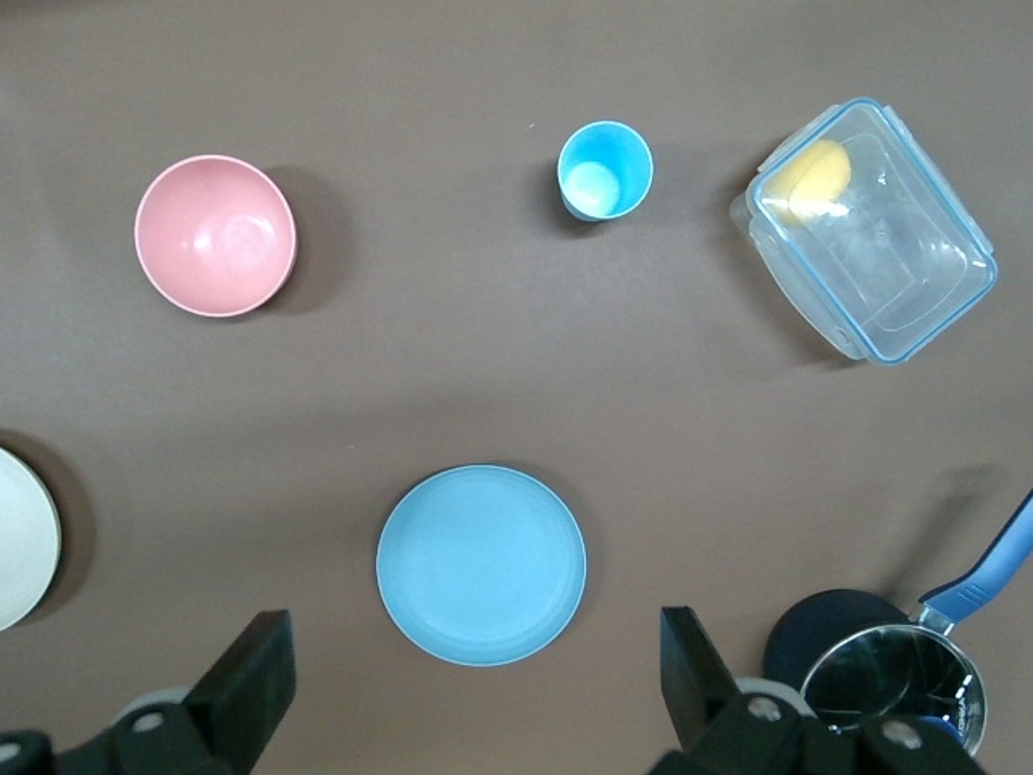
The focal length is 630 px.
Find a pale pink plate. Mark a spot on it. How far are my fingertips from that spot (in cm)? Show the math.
Where the fingertips would meet: at (479, 617), depth ≈ 16.4 cm
Pale pink plate: at (217, 238), depth ≈ 55.9 cm
Ahead = object depth − fingertip depth = 55.9 − 16.4 = 39.5 cm
Right of the fingertips ≈ -26.2 cm
Down from the fingertips ≈ -19.7 cm
Straight-line distance = √(ahead² + right² + down²) = √(39.5² + (-26.2)² + (-19.7)²) = 51.3 cm
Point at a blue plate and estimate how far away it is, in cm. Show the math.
Pixel: (481, 565)
Edge pixels: (376, 565), (585, 565)
Span in pixels = 585 − 376 = 209 px
Real span ≈ 20.0 cm
Depth = focal length × real span / span in pixels = 630 × 20.0 / 209 = 60.3 cm
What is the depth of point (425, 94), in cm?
56.3
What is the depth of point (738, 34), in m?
0.562
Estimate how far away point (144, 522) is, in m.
0.603
